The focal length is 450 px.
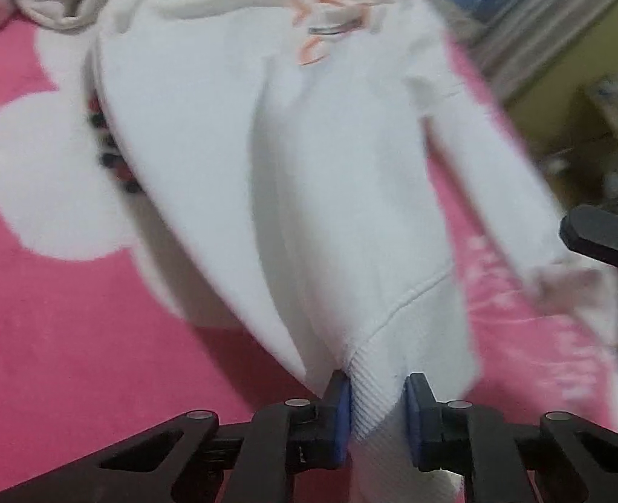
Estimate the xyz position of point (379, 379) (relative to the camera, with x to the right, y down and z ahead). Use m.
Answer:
(0.021, 0.039, 0.134)

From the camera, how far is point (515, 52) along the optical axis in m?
1.40

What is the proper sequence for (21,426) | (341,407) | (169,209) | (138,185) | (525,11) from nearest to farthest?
(341,407)
(21,426)
(169,209)
(138,185)
(525,11)

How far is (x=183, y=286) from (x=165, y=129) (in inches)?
3.20

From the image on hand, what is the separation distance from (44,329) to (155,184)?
0.08m

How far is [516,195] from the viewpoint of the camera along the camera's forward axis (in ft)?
1.32

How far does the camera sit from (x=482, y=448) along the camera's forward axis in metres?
0.08

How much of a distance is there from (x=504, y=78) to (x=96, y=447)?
67.78 inches

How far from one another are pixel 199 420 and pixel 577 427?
0.08 meters

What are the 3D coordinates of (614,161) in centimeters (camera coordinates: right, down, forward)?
(168.5, -53.9, 209.2)

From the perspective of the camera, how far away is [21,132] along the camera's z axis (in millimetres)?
197

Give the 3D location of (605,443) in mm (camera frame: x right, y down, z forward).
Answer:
(58, 38, 70)

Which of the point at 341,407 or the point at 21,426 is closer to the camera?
the point at 341,407

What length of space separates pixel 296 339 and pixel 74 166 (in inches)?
5.74

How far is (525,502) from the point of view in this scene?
5.8 centimetres

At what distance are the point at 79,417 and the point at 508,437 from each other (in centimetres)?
15.5

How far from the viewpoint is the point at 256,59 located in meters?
0.29

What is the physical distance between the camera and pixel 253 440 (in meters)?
0.09

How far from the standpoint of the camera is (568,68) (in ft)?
4.92

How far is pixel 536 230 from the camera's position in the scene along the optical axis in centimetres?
39.5

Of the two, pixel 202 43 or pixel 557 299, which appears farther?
pixel 557 299

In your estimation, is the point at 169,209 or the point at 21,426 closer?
the point at 21,426

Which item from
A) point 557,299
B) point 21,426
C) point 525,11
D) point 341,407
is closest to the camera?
point 341,407
